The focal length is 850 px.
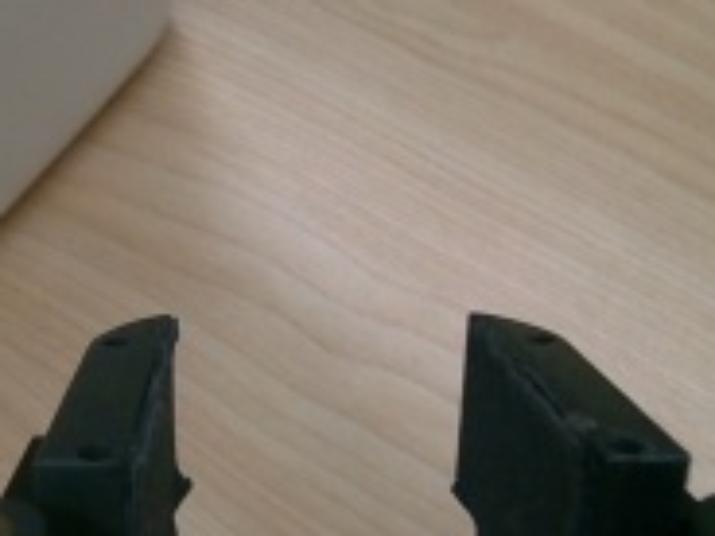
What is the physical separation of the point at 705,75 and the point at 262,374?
17.4cm

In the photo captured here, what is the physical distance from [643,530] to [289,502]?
6.24 inches

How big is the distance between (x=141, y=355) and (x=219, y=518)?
13.9cm

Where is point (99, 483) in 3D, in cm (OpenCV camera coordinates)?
(-2.2, 1.8, 6.9)

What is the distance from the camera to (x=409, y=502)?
0.225m

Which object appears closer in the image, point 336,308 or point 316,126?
point 336,308

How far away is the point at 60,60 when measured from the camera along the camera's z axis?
0.746ft

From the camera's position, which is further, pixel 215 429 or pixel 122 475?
pixel 215 429

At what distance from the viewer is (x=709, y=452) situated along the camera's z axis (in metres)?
0.236

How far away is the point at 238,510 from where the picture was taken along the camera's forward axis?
8.65 inches

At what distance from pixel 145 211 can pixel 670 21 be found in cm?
18.5

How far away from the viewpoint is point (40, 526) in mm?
66

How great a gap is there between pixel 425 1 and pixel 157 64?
94 millimetres

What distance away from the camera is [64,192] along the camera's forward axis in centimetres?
25.9

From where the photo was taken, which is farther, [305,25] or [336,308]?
[305,25]

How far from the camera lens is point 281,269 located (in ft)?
0.827

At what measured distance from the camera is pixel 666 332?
0.251 m

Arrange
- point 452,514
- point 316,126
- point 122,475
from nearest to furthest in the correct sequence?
point 122,475 → point 452,514 → point 316,126

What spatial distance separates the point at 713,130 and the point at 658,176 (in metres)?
0.026

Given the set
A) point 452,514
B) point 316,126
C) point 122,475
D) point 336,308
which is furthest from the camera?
point 316,126

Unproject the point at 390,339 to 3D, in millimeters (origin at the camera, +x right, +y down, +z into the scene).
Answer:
(9, 21, 245)

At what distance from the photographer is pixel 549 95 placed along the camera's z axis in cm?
28.6

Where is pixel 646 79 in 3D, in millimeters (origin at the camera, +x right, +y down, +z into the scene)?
(91, -60, 290)
